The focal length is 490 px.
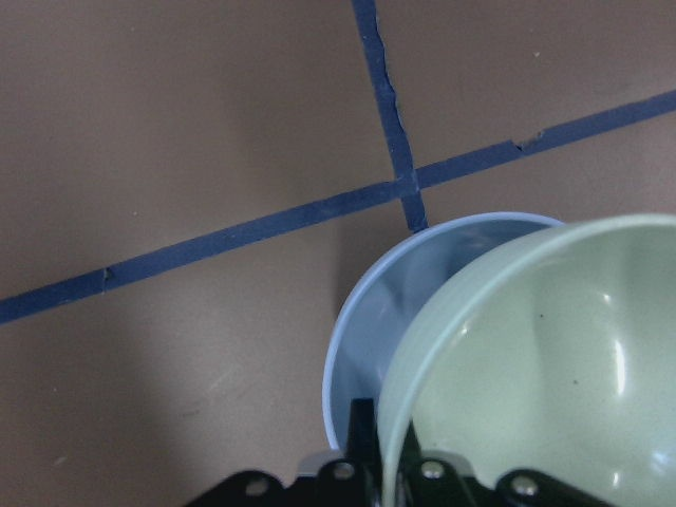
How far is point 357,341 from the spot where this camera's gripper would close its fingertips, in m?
0.050

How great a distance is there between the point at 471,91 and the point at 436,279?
88 mm

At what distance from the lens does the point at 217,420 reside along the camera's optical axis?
236 millimetres

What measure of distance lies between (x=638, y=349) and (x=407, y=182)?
11.5 centimetres

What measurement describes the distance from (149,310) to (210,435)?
0.068 metres

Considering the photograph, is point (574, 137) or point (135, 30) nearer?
point (135, 30)

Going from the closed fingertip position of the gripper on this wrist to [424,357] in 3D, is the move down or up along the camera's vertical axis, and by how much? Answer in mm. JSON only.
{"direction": "up", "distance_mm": 27}

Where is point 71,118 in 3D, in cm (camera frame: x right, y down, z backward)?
(-11.1, -5.6, -20.2)

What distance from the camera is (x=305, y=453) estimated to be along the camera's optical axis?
0.246 meters

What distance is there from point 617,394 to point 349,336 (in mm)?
104

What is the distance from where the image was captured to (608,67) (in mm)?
235

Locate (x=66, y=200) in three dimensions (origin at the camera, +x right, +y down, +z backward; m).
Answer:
(-0.116, -0.023, -0.207)

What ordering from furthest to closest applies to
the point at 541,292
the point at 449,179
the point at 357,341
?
the point at 449,179 → the point at 357,341 → the point at 541,292

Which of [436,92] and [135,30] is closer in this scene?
[135,30]

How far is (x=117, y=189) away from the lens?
21.0 centimetres

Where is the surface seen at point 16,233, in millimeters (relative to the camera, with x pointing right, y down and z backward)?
(-136, -8, -206)

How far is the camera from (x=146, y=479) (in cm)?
23.5

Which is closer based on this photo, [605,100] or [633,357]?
[633,357]

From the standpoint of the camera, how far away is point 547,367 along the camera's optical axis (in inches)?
7.42

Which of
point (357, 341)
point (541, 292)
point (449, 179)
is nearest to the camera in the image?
point (541, 292)

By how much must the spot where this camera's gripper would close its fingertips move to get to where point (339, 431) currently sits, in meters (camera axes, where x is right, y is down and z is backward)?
(-0.012, 0.012, -0.032)

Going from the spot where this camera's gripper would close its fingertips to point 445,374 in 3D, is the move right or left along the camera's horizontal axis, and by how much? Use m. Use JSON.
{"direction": "right", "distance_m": 0.027}

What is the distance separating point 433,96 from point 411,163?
31mm

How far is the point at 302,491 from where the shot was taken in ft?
0.358

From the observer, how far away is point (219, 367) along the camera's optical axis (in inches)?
9.09

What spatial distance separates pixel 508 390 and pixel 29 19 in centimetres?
23.8

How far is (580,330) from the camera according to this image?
185 mm
